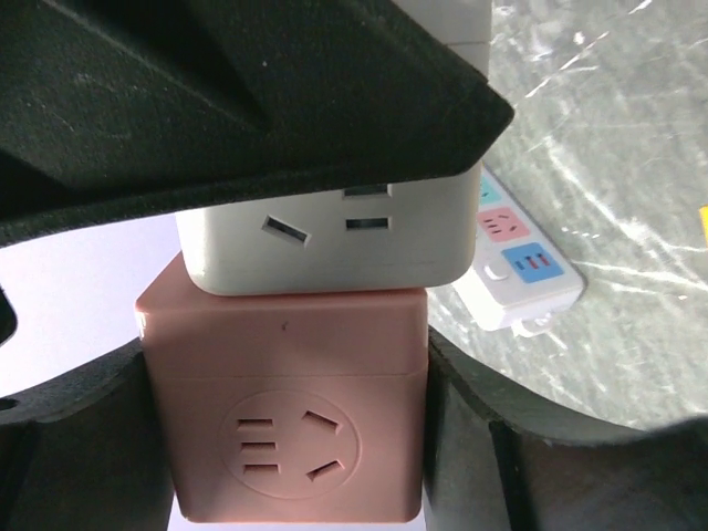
Operator: What's the distance from my viewpoint to the spot at pixel column 65, row 293?
Robot: 618 mm
Operator: Is the distance from the camera to the spot at pixel column 285, row 459 smaller than the distance from the camera to the spot at pixel column 297, row 112? Return a boolean.
Robot: false
Operator: Which has the lower depth value, the spot at pixel column 555, row 173 or the spot at pixel column 634, row 172?
Robot: the spot at pixel column 634, row 172
Operator: What is the distance between the camera and the spot at pixel column 30, row 185?
Robot: 66 mm
Operator: What depth does the camera see the spot at pixel column 11, row 410 at?
Robot: 69 mm
